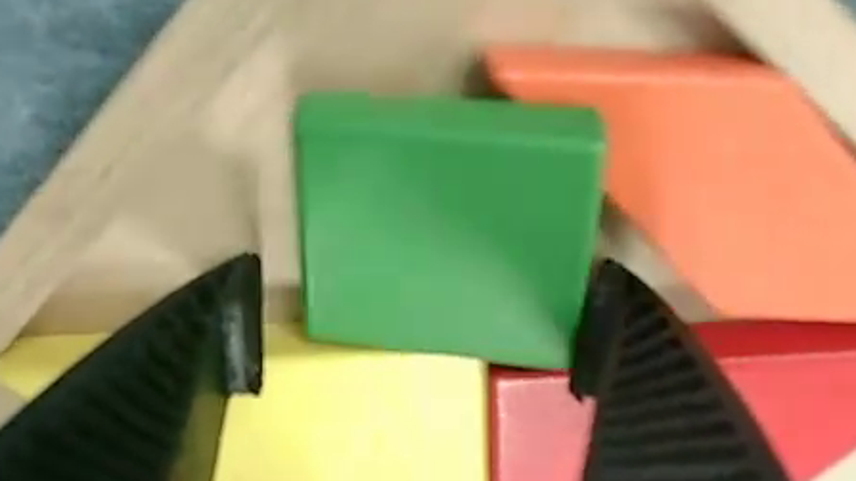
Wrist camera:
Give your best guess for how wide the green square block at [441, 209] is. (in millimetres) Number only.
38
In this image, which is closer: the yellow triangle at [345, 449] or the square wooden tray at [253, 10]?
square wooden tray
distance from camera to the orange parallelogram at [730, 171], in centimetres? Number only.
10.8
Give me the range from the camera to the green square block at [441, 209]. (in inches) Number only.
4.3
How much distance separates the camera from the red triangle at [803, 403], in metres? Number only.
0.122
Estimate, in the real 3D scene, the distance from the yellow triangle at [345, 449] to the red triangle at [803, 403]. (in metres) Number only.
0.065
